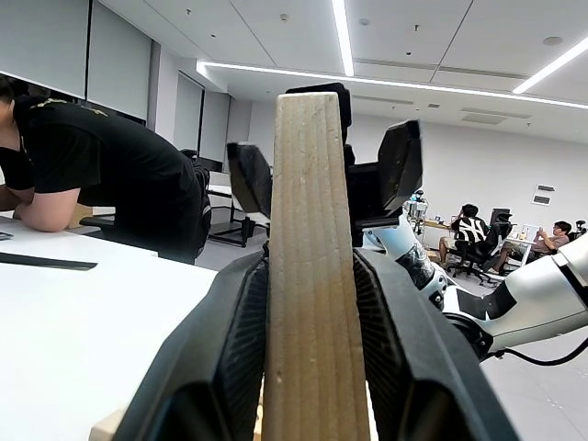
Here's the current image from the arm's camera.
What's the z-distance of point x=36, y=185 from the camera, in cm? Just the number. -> 79.9
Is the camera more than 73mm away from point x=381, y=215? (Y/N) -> Y
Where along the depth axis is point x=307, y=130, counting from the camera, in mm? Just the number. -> 113
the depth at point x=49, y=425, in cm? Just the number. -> 27.1
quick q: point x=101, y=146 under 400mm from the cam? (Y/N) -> N
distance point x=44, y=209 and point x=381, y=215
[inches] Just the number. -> 40.3
